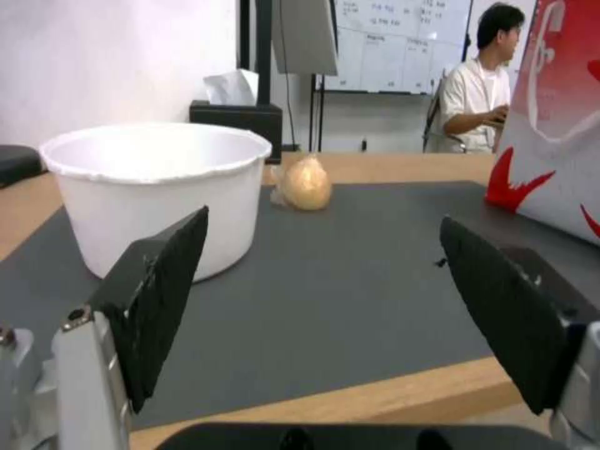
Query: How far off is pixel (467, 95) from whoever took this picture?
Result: 1.984 m
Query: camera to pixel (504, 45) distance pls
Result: 1.864 m
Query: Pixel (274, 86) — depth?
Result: 2.780 m
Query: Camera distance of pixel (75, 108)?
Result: 0.688 m
